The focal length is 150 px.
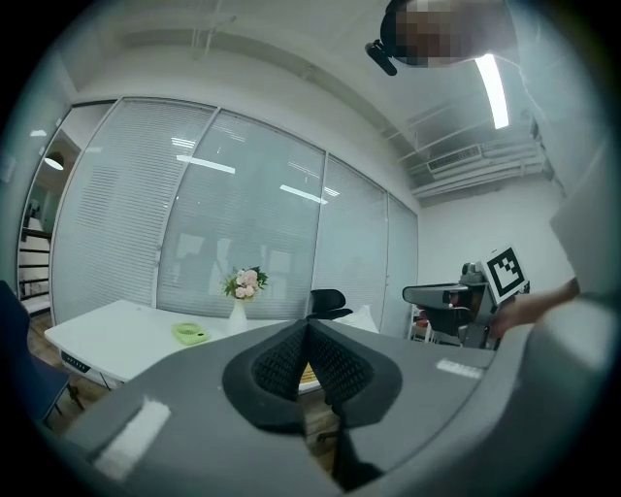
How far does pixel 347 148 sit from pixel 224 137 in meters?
1.31

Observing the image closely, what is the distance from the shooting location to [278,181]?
106.0 cm

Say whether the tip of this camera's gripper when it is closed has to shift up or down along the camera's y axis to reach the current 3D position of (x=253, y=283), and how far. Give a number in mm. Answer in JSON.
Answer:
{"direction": "down", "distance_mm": 103}

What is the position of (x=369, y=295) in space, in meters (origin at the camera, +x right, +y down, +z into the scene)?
(0.632, 0.520, 1.489)

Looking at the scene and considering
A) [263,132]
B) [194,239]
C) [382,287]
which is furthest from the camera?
[382,287]

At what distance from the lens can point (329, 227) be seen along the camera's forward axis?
49.95 inches

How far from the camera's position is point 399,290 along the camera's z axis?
183.6 centimetres

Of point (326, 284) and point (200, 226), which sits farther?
point (326, 284)

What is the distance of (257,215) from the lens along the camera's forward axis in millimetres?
965

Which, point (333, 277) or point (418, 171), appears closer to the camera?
point (333, 277)

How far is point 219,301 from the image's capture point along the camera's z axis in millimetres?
802

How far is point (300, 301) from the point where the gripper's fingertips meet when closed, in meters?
1.05

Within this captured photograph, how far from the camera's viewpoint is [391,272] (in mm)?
1746

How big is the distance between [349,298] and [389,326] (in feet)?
3.13

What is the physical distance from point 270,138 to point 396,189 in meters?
1.91

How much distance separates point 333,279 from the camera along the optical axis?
4.111 feet

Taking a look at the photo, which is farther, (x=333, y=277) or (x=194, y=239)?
(x=333, y=277)

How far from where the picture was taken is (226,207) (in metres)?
0.86

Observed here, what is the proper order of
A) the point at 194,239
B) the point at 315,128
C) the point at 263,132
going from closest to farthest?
the point at 194,239, the point at 263,132, the point at 315,128

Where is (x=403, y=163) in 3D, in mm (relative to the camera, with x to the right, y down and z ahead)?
(1743, -1599, 2281)

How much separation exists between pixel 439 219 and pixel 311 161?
7.873ft

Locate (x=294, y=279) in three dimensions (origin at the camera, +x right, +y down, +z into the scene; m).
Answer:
(-0.124, 0.235, 1.080)

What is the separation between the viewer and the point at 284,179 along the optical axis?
108.6cm

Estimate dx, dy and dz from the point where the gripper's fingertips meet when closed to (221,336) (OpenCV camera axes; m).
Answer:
(-0.434, 0.370, 0.463)

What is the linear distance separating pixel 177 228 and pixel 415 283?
10.023ft

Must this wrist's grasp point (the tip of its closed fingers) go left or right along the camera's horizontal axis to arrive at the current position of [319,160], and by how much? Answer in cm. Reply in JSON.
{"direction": "right", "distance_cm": 7.5}

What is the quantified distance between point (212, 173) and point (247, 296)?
84.1 centimetres
